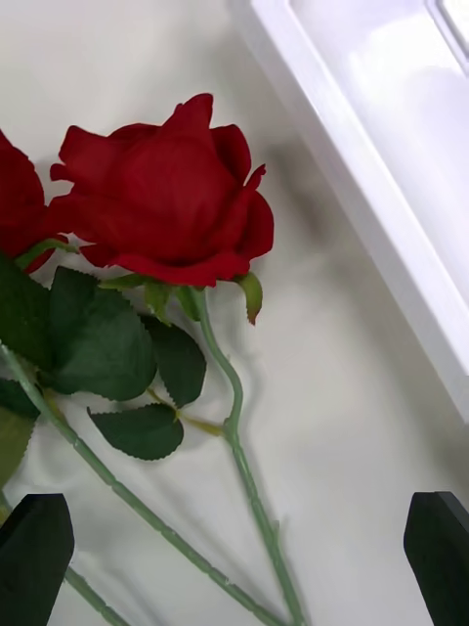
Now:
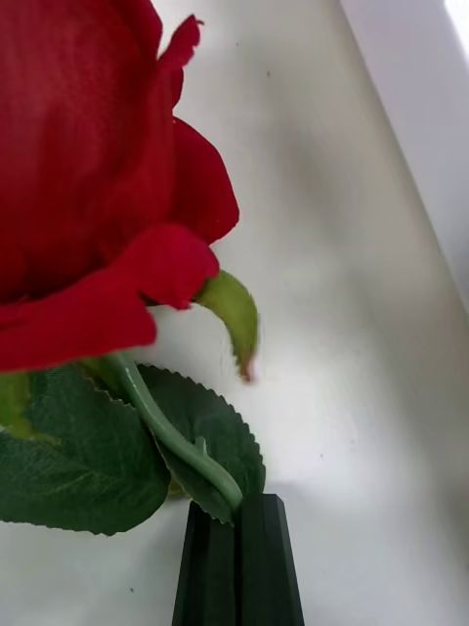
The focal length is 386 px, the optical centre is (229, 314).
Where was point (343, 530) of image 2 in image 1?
[334, 390]
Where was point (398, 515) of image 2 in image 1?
[367, 381]
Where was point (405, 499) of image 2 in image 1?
[370, 371]
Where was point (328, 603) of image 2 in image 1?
[330, 433]
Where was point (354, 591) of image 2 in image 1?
[344, 426]
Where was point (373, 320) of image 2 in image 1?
[340, 269]
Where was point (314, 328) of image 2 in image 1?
[307, 276]
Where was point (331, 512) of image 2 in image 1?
[326, 379]
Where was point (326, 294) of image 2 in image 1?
[313, 257]
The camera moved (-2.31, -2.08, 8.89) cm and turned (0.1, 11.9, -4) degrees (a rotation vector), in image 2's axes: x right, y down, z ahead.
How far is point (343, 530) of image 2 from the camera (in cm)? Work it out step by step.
In image 1: (334, 390)
Lens distortion: small
Without the rotation = (334, 390) rotated by (-0.1, -11.9, 4) degrees = (246, 392)
Disparity in y = 392 - 530 = -138 px
Pixels from centre = 392 - 314 = 78 px
Depth = (focal length · move down - pixels from centre · move ahead) / disparity = (386 · (-2.08) - 78 · 8.89) / (-138) = (-802.88 - 693.42) / (-138) = -1496.3 / (-138) = 10.8 cm
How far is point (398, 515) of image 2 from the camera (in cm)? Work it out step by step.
In image 1: (367, 381)
Lens distortion: small
Without the rotation = (367, 381) rotated by (-0.1, -11.9, 4) degrees = (277, 385)
Disparity in y = 385 - 515 = -130 px
Pixels from centre = 385 - 314 = 71 px
Depth = (focal length · move down - pixels from centre · move ahead) / disparity = (386 · (-2.08) - 71 · 8.89) / (-130) = (-802.88 - 631.19) / (-130) = -1434.07 / (-130) = 11.0 cm
